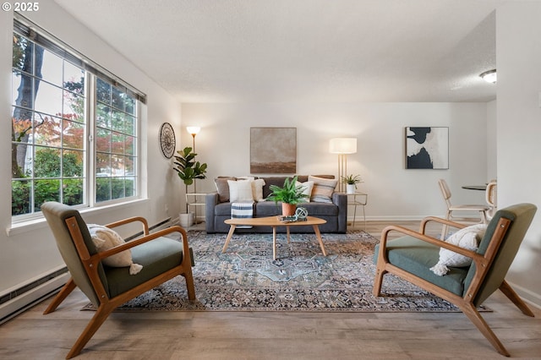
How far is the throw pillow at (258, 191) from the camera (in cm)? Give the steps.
Opposite edges: (259, 178), (256, 201)
Real size ≈ 41.6 cm
Apparent size = √((259 − 256)² + (201 − 178)²) = 23 px
Focal length ≈ 230 px
Distance from the camera = focal length × real size / apparent size = 230 × 41.6 / 23 = 416.0 cm
